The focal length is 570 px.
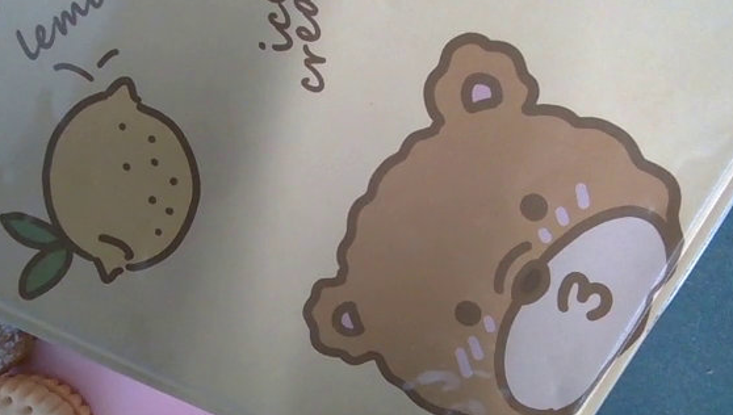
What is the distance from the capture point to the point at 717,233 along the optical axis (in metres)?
0.144

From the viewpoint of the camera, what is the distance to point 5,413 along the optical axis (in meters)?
0.175

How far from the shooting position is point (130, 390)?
0.178 meters

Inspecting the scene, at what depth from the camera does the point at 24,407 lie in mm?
174

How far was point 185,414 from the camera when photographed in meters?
0.176

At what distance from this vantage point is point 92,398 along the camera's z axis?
0.588ft

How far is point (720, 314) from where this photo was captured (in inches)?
5.80

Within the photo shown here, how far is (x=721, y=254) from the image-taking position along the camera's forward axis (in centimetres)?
14.5
